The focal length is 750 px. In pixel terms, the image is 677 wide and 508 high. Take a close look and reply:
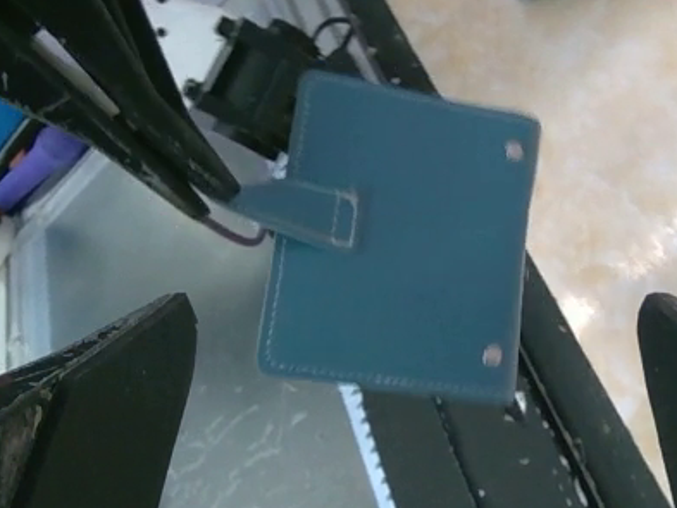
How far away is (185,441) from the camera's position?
63.4cm

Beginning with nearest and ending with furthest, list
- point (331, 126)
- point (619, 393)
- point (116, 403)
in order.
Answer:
point (116, 403), point (331, 126), point (619, 393)

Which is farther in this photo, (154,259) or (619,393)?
(154,259)

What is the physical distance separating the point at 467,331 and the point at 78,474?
0.533 ft

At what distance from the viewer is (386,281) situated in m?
0.25

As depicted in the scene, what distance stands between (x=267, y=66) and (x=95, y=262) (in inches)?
16.26

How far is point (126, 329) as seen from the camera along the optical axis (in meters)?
0.12

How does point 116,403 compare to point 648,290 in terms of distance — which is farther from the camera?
point 648,290

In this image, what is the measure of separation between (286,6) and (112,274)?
12.81 inches

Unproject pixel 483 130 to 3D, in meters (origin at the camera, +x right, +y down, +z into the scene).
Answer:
(0.052, -0.044, 0.260)

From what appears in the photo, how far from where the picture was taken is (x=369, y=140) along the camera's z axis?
0.25 m

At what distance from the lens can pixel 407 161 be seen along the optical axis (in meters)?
0.25

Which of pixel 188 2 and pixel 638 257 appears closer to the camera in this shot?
pixel 638 257

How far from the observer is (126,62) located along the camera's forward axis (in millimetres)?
196

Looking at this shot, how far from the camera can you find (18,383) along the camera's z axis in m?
0.10

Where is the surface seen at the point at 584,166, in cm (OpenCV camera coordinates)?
(15.6, -5.5, 45.5)

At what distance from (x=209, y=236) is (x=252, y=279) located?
0.09 meters

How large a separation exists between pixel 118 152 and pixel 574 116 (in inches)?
13.59

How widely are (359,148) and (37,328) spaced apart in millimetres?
712

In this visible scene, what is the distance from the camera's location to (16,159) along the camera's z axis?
1.00 m

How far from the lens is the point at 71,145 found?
0.93 metres

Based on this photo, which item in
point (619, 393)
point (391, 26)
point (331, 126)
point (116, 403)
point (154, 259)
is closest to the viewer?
point (116, 403)

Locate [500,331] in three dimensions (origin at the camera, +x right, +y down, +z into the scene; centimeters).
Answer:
(5.5, 2.6, 25.0)
